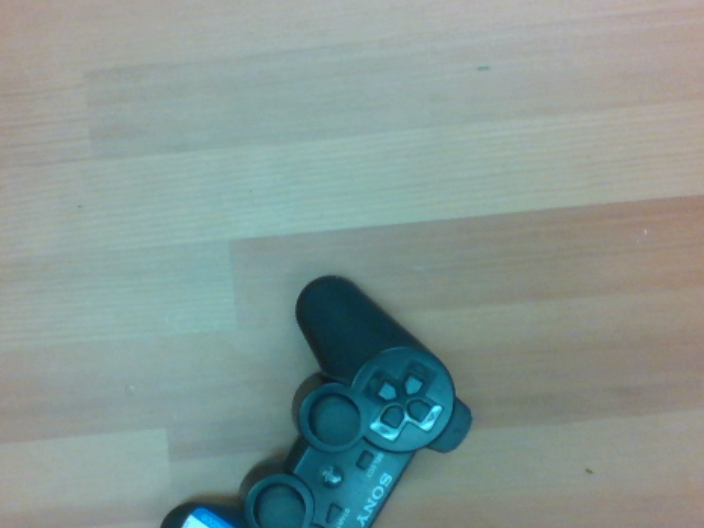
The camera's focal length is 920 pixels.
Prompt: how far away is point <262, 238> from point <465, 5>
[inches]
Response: 5.5 inches

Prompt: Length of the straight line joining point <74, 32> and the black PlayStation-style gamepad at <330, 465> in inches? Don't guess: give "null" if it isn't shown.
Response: 9.0 inches

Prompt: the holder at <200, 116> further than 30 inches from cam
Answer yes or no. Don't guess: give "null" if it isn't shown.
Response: null

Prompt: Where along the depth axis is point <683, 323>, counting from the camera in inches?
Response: 16.7 inches

